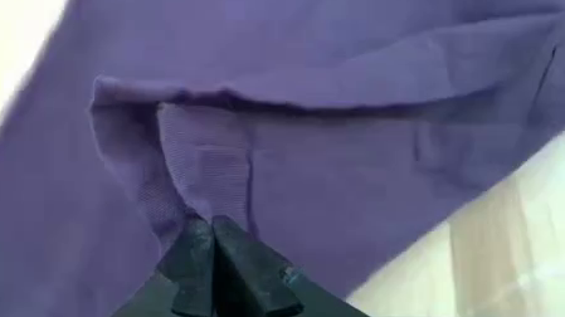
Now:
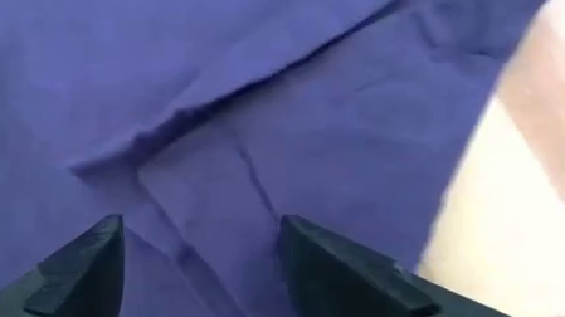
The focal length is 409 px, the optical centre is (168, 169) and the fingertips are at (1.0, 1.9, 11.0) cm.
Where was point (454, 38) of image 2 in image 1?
[438, 161]
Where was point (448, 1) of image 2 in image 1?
[444, 130]
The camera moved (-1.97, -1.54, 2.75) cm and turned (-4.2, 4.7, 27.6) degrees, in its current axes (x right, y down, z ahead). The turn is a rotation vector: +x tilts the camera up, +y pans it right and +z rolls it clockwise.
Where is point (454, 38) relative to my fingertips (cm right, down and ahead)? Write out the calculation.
Match in image 1: (438, 161)
Lens distortion: small
With the camera's turn undone = (438, 161) rotated by (4.2, -4.7, -27.6) degrees = (357, 20)
Disparity in x = 357 - 454 = -97 px
Pixels from centre = 357 - 168 = 189 px
Depth = (focal length · move right - pixels from centre · move ahead) / disparity = (409 · (-1.97) - 189 · 2.75) / (-97) = (-805.73 - 519.75) / (-97) = -1325.48 / (-97) = 13.7 cm
Right of the camera ≈ 9.7 cm
Down from the camera ≈ -4.5 cm
Offset = (right, down, depth) - fingertips = (9.7, -4.5, 13.7) - (1.0, 1.9, 11.0) = (8.7, -6.4, 2.7) cm
If I closed now, would that point be between the fingertips? no
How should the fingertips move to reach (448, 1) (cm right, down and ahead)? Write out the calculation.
Match in image 1: (444, 130)
Lens distortion: small
With the camera's turn undone = (444, 130) rotated by (4.2, -4.7, -27.6) degrees = (350, -10)
Disparity in x = 350 - 448 = -98 px
Pixels from centre = 350 - 168 = 182 px
Depth = (focal length · move right - pixels from centre · move ahead) / disparity = (409 · (-1.97) - 182 · 2.75) / (-98) = (-805.73 - 500.5) / (-98) = -1306.23 / (-98) = 13.3 cm
Right of the camera ≈ 9.2 cm
Down from the camera ≈ -5.6 cm
Offset = (right, down, depth) - fingertips = (9.2, -5.6, 13.3) - (1.0, 1.9, 11.0) = (8.2, -7.5, 2.3) cm
If I closed now, would that point be between the fingertips? no
